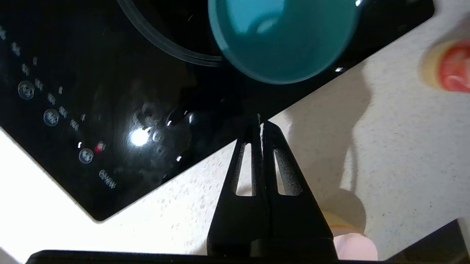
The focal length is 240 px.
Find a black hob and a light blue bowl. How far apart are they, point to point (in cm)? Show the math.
Black hob: at (119, 111), depth ≈ 23.5 cm
Light blue bowl: at (283, 37), depth ≈ 22.9 cm
Difference across the image ≈ 17.5 cm
Depth difference = 23.5 - 22.9 = 0.6 cm
Total distance = sqrt(difference across the image^2 + depth difference^2) = sqrt(17.5^2 + 0.6^2) = 17.5 cm
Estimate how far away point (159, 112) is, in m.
0.241
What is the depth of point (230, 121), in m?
0.255
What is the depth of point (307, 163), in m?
0.283
